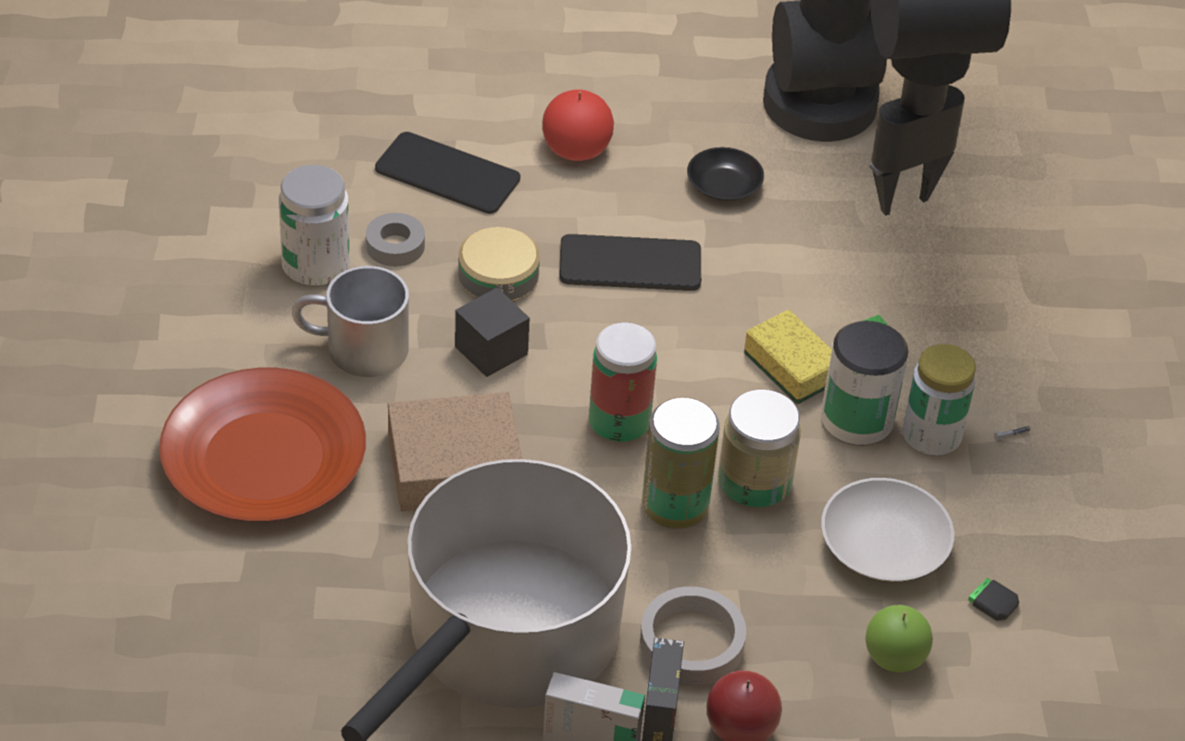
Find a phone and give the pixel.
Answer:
(448, 172)

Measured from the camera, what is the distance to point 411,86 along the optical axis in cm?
283.9

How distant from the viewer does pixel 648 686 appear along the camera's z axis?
2.178 m

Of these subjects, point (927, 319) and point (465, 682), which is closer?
point (465, 682)

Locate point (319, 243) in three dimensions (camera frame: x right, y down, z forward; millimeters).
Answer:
(-279, -130, 2561)

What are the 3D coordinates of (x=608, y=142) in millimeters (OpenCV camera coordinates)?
(18, -250, 2744)

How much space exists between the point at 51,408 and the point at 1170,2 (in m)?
1.431

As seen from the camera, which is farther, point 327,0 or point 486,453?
point 327,0

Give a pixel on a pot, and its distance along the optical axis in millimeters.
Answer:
(509, 576), 2354 millimeters

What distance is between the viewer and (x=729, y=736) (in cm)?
221.0

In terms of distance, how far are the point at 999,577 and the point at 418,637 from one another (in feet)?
1.839

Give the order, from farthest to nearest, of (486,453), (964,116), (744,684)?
(964,116), (486,453), (744,684)

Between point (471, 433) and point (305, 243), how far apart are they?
11.60 inches

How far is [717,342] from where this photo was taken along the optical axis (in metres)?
2.585

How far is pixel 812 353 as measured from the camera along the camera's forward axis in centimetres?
253.3

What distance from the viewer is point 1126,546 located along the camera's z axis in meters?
2.423

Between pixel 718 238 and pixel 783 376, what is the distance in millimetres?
229

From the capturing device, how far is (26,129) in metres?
2.756

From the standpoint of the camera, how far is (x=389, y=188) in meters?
2.720
